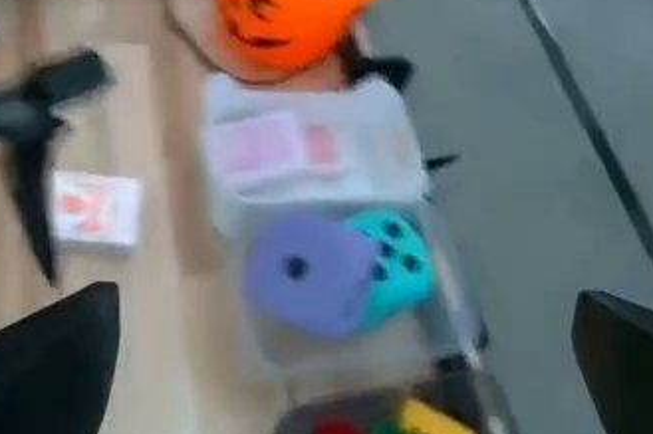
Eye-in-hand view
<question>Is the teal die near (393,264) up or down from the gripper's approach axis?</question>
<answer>For pointing at the teal die near (393,264), the required vertical shift in the gripper's frame is down.</answer>
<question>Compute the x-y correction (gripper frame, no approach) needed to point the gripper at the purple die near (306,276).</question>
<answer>To center the purple die near (306,276) on the tool axis, the gripper moves 0.001 m right and 0.154 m down.</answer>
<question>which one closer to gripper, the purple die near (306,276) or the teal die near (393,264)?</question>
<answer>Out of the purple die near (306,276) and the teal die near (393,264), the TCP is closer to the purple die.</answer>
